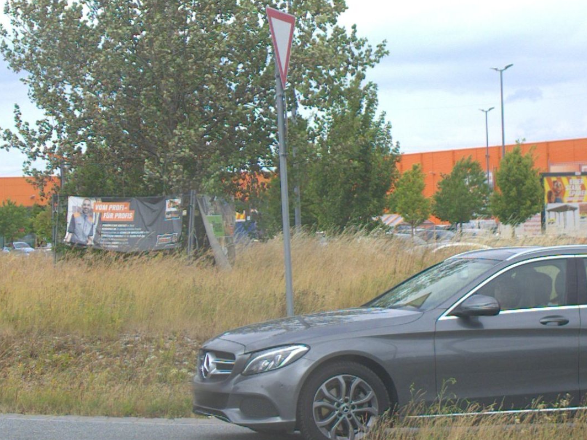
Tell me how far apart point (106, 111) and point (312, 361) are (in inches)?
775

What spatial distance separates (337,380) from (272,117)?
2216 cm

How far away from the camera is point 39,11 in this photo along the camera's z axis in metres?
34.8

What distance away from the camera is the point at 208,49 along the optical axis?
3357cm

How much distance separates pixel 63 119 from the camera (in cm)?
3425

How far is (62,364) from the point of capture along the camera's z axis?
2017 centimetres

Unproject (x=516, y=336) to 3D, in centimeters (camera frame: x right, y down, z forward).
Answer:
(158, 82, 1351)

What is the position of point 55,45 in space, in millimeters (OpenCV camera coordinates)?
(-4328, -3164, 34270)

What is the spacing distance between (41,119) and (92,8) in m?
3.47

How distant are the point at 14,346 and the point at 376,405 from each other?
825cm

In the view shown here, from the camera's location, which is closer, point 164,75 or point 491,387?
point 491,387

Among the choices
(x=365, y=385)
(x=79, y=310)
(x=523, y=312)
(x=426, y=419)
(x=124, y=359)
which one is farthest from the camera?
(x=79, y=310)

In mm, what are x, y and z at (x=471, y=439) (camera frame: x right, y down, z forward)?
(997, 1227, 10681)

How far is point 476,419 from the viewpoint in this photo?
36.9 ft

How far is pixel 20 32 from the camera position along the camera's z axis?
3471 centimetres

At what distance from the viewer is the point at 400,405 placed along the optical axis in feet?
43.4

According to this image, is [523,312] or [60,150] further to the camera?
[60,150]

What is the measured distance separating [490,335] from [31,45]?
892 inches

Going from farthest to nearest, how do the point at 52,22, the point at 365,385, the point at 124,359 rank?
the point at 52,22
the point at 124,359
the point at 365,385

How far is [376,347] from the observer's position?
13.3 metres

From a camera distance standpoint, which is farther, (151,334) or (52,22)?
(52,22)

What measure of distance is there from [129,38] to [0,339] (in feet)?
40.5

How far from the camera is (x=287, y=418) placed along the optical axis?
43.0 ft
